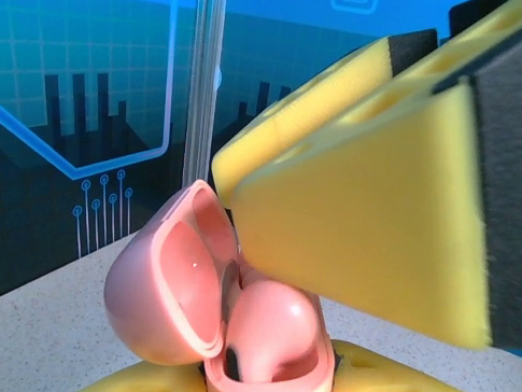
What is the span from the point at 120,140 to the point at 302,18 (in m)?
0.37

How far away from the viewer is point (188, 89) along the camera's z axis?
2.672 ft

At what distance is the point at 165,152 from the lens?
2.666 feet

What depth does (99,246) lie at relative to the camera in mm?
726

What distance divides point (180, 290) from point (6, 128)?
55.9 cm

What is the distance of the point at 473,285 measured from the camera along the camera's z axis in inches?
1.93

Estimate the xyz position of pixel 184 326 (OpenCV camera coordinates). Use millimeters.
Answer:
(-12, 21, 65)

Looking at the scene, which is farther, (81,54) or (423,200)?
(81,54)

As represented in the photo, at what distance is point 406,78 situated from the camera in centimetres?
6.6

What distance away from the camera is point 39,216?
1.982 feet

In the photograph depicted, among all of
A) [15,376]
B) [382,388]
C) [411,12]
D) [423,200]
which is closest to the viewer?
[423,200]

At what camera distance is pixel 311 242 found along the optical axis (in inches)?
2.45

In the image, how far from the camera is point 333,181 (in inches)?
2.25

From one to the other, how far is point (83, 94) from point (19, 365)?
14.59 inches

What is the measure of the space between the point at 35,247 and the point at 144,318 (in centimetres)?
63.3

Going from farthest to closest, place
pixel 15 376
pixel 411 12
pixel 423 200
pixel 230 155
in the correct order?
pixel 411 12, pixel 15 376, pixel 230 155, pixel 423 200

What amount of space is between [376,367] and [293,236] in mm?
32

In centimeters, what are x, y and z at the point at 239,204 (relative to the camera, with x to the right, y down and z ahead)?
(-0.4, 0.2, 7.3)

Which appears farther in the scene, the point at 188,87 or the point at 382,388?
the point at 188,87

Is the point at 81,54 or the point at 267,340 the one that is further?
the point at 81,54

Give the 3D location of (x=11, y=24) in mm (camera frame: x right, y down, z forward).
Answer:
(-294, -201, 498)

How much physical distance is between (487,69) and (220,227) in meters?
0.06

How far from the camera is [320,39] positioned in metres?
0.71
